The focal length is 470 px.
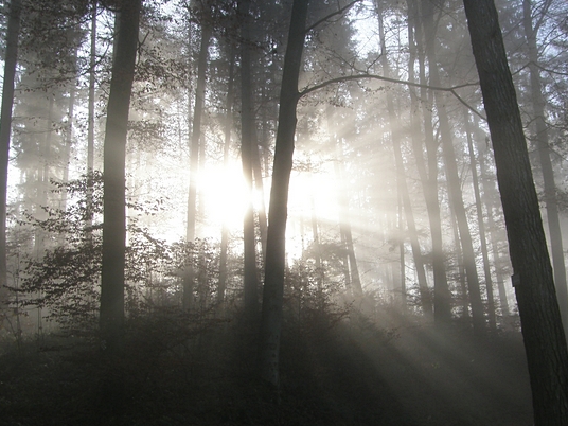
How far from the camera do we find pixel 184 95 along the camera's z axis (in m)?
21.8

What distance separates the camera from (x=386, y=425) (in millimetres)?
8782

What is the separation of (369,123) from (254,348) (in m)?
15.6

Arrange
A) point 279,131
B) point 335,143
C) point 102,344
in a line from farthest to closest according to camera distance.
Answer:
point 335,143
point 279,131
point 102,344

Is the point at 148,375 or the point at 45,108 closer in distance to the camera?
the point at 148,375

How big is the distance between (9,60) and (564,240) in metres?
32.4

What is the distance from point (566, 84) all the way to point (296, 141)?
9.55m

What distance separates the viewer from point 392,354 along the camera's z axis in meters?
12.0

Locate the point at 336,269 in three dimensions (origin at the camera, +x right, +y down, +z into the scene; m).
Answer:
(2.17, 2.34, 19.05)

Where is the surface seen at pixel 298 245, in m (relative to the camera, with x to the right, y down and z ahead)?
(0.78, 1.71, 24.38)

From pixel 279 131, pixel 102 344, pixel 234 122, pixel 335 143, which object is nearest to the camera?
pixel 102 344

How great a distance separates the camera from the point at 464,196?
32796 mm

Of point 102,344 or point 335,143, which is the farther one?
point 335,143

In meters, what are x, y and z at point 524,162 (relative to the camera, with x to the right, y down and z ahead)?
(3.08, -0.65, 5.86)

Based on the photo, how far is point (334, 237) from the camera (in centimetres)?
2284

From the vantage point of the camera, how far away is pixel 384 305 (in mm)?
16757

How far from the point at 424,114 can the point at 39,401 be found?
48.2ft

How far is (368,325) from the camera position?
41.6 ft

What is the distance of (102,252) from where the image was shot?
8529mm

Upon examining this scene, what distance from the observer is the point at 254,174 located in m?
15.1

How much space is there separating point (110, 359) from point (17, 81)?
19801 mm

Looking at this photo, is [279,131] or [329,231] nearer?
[279,131]

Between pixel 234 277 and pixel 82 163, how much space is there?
1470cm
